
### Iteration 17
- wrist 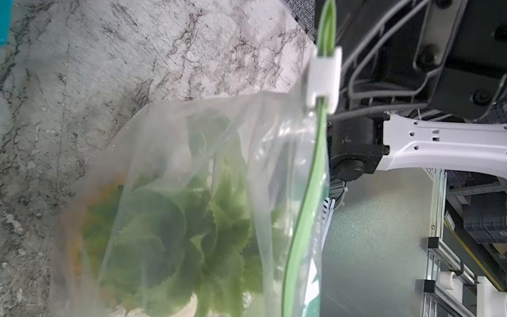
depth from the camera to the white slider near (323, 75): 8 centimetres
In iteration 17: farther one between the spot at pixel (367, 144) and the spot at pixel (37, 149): The spot at pixel (367, 144)

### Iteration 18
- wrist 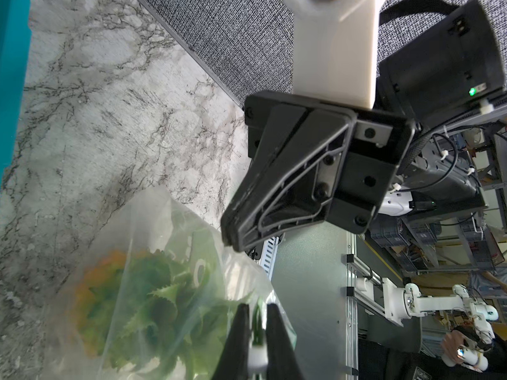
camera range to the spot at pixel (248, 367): 7 centimetres
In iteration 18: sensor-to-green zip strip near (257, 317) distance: 9 centimetres
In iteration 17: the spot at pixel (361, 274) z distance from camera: 53 centimetres
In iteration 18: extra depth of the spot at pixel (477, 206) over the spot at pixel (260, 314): 24 centimetres
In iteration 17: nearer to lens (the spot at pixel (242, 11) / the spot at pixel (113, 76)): The spot at pixel (113, 76)
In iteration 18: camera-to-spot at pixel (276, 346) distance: 7 centimetres
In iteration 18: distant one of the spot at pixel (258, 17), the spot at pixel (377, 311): The spot at pixel (377, 311)
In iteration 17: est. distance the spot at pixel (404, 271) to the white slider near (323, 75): 70 centimetres
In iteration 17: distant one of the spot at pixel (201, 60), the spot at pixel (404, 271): The spot at pixel (404, 271)
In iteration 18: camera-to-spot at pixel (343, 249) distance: 79 centimetres
